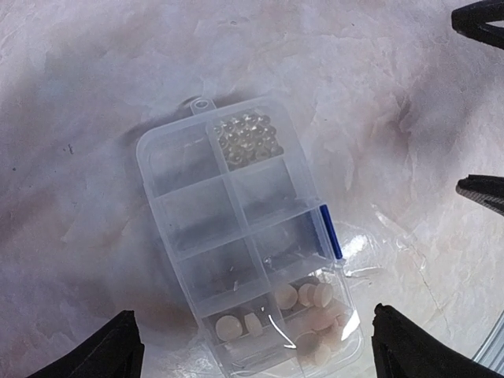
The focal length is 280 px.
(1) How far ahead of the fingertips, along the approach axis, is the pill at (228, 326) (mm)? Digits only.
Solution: 19
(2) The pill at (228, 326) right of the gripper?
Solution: No.
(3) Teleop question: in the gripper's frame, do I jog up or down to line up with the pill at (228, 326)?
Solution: down
